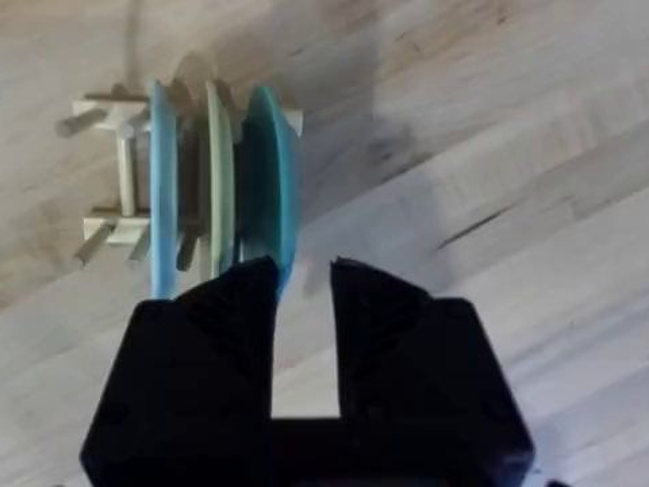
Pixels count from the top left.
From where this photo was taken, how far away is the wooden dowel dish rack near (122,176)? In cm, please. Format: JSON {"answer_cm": 28.5}
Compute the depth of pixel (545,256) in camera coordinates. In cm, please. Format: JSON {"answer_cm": 35.5}
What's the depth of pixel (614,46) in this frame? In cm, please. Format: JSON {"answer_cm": 31.3}
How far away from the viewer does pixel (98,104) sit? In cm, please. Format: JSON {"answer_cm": 26.7}
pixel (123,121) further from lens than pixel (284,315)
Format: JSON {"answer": false}
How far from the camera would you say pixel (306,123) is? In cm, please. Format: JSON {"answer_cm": 30.0}
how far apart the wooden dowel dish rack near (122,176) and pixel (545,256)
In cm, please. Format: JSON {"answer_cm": 28.6}
